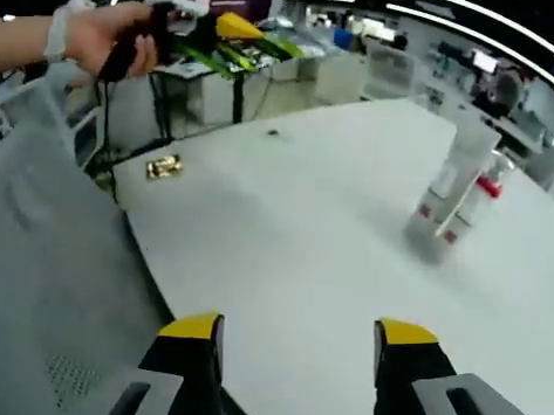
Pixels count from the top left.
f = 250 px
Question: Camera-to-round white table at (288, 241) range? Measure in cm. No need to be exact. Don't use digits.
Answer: Thirty centimetres

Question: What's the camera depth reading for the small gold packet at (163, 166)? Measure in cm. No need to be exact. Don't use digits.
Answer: Thirty-nine centimetres

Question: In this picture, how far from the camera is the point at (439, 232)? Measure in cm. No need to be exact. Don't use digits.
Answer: Twenty-six centimetres

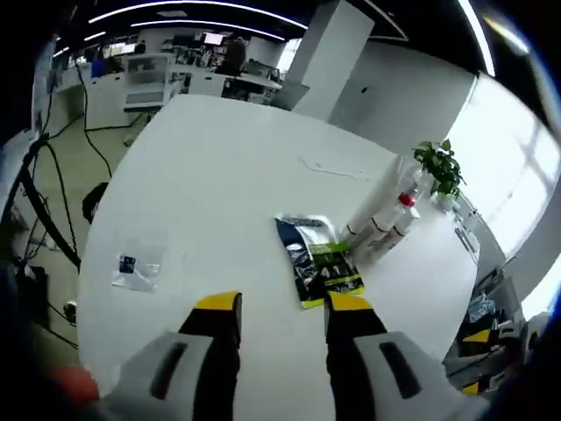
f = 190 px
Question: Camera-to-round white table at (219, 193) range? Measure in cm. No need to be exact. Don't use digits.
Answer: Thirty centimetres

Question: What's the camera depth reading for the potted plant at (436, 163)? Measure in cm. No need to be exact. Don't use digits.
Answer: Seventy-three centimetres

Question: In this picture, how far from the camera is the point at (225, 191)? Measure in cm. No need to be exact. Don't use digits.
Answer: Thirty-one centimetres

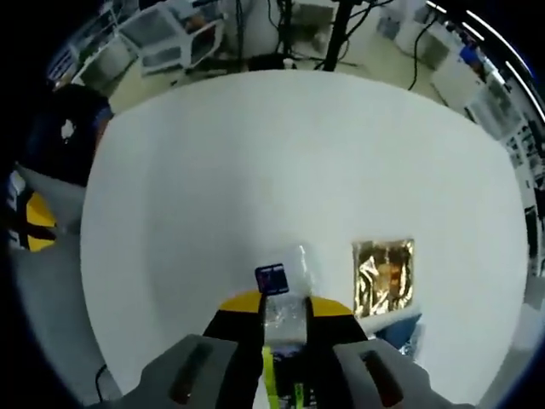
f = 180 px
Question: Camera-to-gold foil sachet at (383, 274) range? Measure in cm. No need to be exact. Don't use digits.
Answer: Thirteen centimetres

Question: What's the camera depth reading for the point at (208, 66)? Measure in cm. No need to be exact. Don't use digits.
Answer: One hundred four centimetres

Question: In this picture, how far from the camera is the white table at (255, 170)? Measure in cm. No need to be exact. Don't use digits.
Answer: Fourteen centimetres

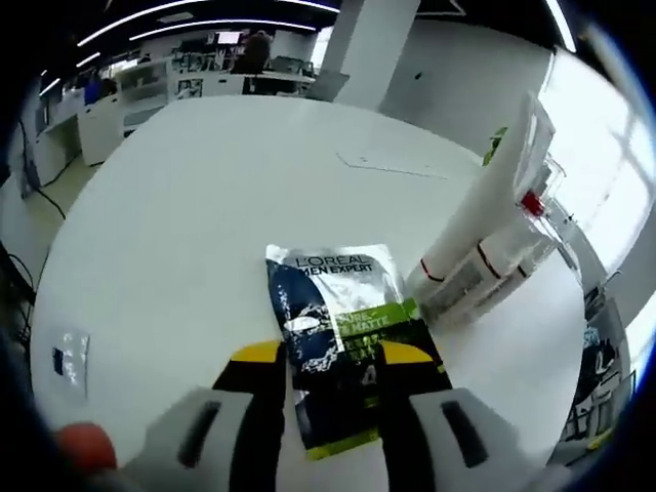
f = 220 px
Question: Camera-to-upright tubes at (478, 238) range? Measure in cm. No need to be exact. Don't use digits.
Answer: Eleven centimetres

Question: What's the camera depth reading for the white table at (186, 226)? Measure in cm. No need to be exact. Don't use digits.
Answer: Seventeen centimetres

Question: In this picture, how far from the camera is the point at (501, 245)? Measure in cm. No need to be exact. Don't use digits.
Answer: Ten centimetres

